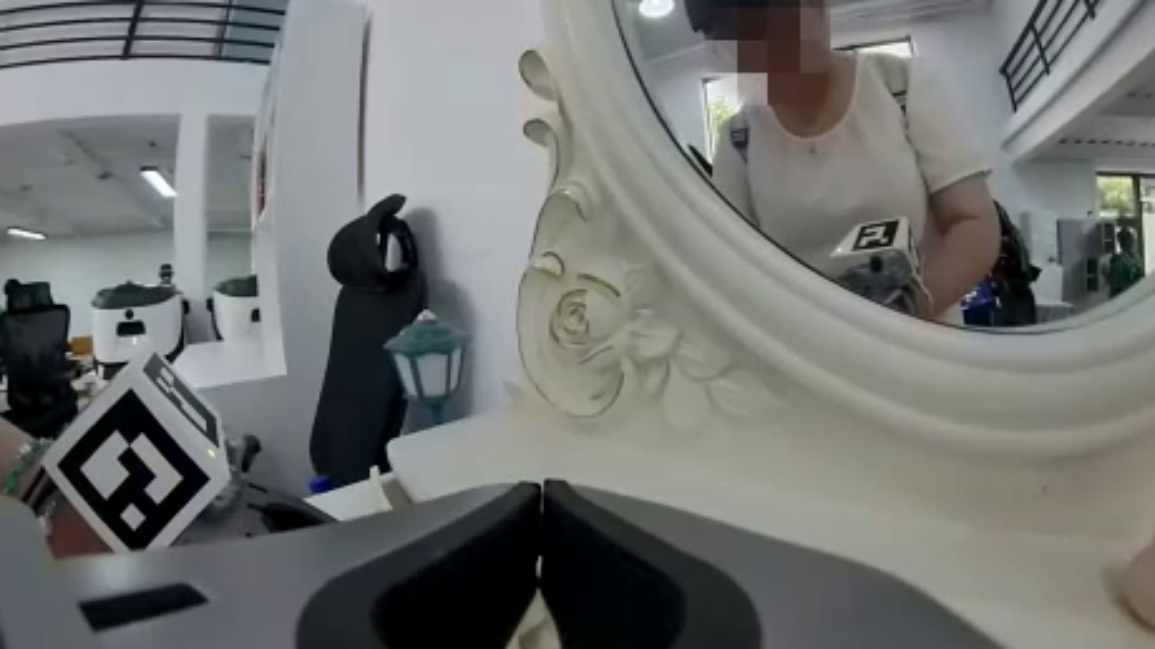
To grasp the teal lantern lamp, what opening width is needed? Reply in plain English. A grasp on the teal lantern lamp requires a jaw opening of about 0.076 meters.
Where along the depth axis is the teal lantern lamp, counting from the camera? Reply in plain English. The camera is separated from the teal lantern lamp by 0.336 meters.
